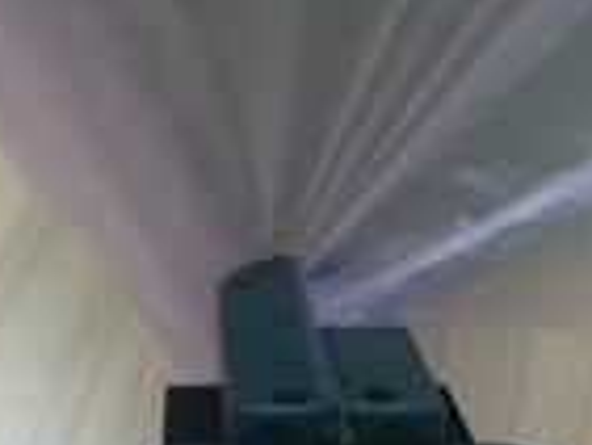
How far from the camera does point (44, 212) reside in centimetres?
19.4

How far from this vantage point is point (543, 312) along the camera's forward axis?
162 millimetres

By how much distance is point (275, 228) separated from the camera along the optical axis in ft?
0.485

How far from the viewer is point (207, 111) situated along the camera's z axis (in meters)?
0.149

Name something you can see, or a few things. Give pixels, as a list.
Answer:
- pink film (426, 77)

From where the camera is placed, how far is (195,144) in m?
0.149

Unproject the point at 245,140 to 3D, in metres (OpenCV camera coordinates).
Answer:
(-0.008, -0.012, 0.145)

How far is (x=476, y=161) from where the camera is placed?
5.95 inches

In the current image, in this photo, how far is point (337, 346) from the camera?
98 mm

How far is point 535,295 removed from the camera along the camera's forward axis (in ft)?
0.528

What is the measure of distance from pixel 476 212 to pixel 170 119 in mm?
52

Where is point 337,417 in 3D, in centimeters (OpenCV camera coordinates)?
(0.4, 1.8, 8.3)
